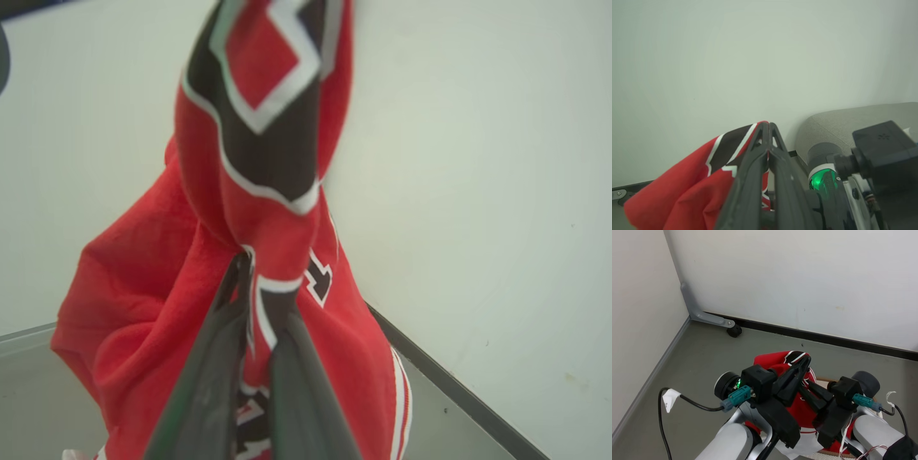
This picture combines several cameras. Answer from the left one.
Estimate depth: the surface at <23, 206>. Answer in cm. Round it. About 62cm.
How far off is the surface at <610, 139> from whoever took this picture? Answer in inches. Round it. Estimated at 17in.
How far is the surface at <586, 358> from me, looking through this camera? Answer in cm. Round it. It's roughly 47cm from the lens.
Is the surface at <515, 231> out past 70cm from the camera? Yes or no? no
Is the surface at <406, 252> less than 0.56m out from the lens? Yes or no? no
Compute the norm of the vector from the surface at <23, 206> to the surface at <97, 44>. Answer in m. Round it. 0.39m or so.
